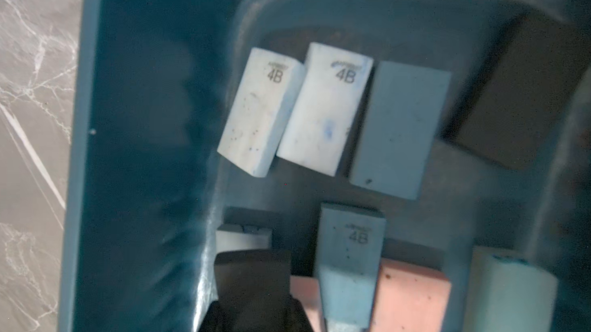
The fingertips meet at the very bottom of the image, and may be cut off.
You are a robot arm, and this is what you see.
How far must you still advance to be level with the box at pixel (129, 92)? Answer: About 1.5 centimetres
From the wrist camera view, how far is the dark eraser at pixel (251, 280) from the fingertips? Answer: About 1.7 centimetres
what sideways move puts the gripper in line with the box at pixel (129, 92)? Answer: 3.7 centimetres to the left
